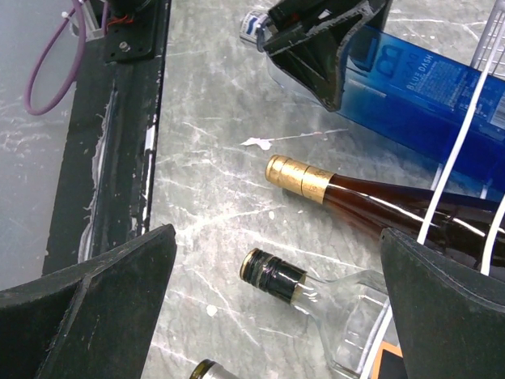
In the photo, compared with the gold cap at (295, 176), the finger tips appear lower.
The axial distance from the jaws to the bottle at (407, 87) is 16 cm.
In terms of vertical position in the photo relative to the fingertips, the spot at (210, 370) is further down.
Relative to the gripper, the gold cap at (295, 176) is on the right.
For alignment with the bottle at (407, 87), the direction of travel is right.
